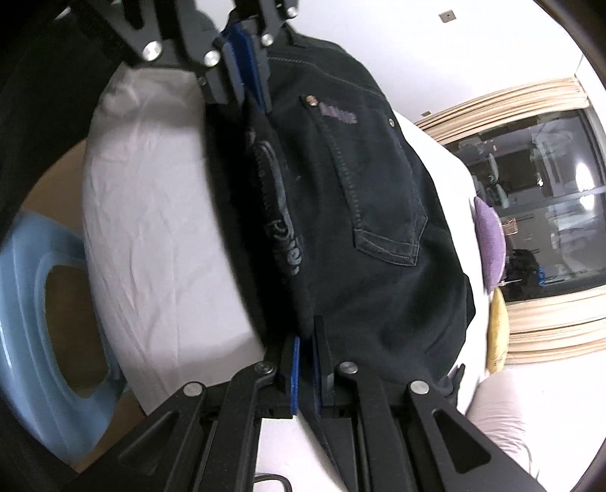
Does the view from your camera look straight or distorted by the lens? Distorted, like a fisheye view
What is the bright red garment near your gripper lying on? The garment near my gripper is black, not red, and it is lying on a white cloth-covered surface.
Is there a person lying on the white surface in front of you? No, nobody is lying on it.
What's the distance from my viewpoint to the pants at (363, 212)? 165 mm
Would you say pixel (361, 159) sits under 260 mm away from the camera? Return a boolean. true
